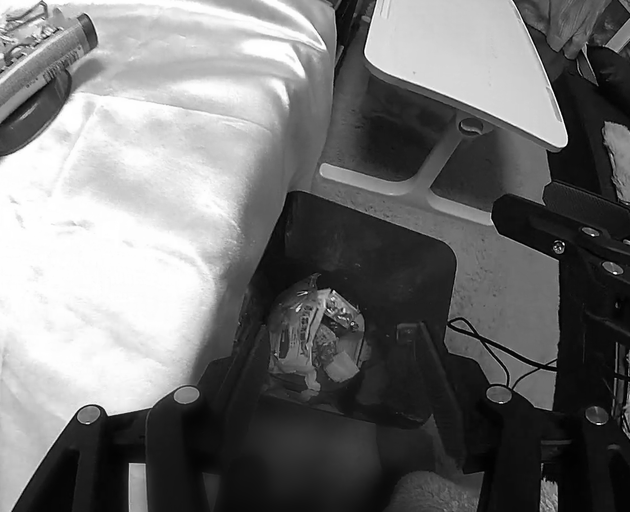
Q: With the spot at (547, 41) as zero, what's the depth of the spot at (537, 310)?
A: -0.514 m
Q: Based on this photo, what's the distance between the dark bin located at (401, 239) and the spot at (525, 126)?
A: 0.268 m
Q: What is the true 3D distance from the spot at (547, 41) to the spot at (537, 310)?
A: 1.375 m
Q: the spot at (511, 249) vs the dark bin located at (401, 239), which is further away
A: the spot at (511, 249)
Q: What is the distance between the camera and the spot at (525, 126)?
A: 0.396 m
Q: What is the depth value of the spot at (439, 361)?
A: 0.093 m
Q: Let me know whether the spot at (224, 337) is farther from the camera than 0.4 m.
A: no
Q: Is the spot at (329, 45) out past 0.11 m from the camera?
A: yes
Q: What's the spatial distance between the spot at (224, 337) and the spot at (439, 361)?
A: 0.115 m
